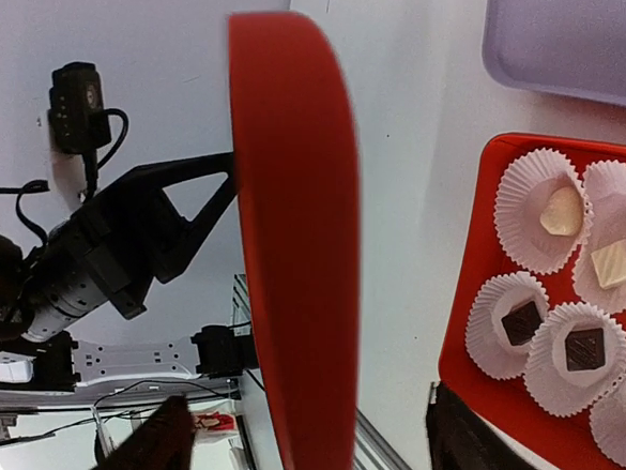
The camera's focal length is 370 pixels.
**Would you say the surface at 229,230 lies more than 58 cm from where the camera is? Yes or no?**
Yes

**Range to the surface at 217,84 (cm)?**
Depth: 62.3 cm.

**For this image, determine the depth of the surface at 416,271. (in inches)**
Its depth is about 13.9 in.

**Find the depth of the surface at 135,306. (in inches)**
That's 7.3 in.

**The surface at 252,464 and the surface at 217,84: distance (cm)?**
The distance is about 85.3 cm.

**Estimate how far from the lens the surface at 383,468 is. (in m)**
Around 0.375 m.

